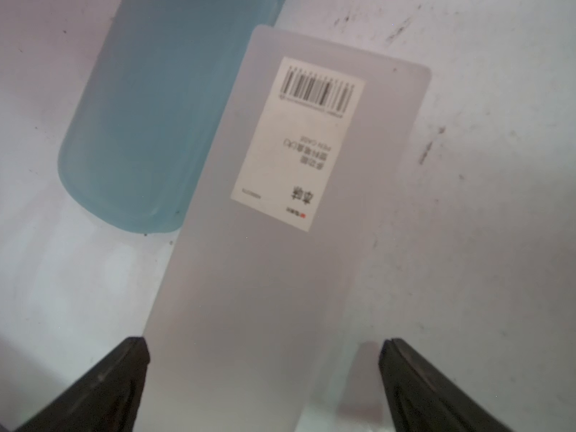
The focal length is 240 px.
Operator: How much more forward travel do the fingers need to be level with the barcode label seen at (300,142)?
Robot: ~33mm
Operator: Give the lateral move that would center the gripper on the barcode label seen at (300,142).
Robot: right by 10mm
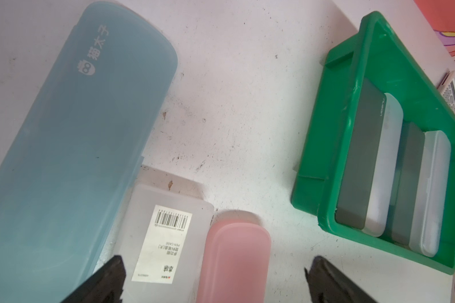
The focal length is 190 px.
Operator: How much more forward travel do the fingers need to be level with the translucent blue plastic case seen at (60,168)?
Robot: ~53mm
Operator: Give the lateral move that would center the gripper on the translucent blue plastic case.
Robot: left by 108mm
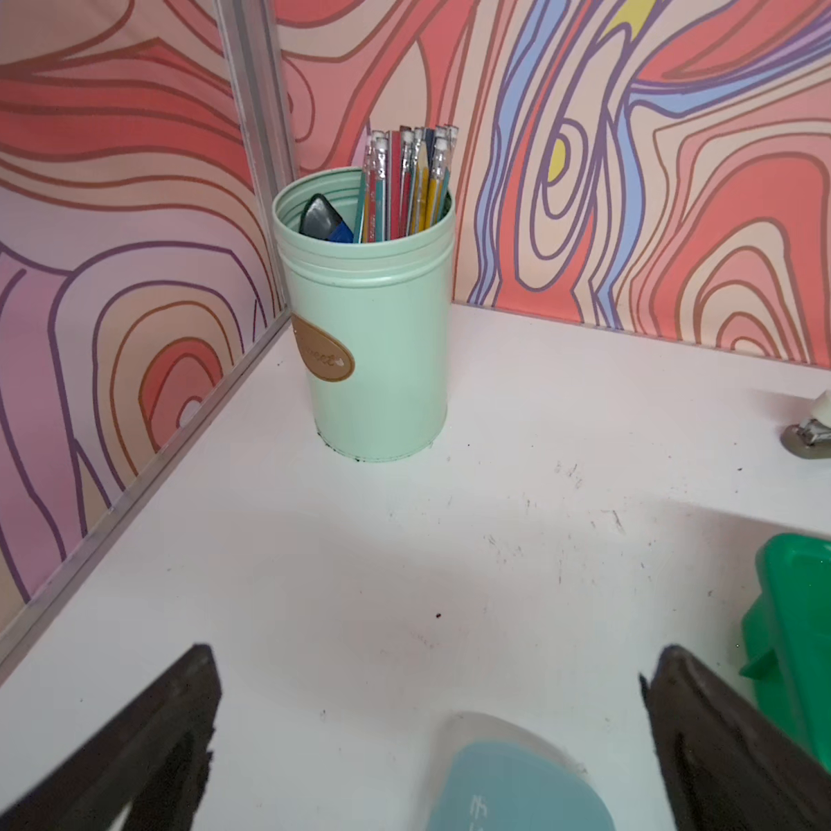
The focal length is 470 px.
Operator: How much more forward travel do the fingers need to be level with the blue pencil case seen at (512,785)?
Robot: ~47mm
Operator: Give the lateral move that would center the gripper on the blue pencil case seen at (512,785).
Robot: right by 35mm
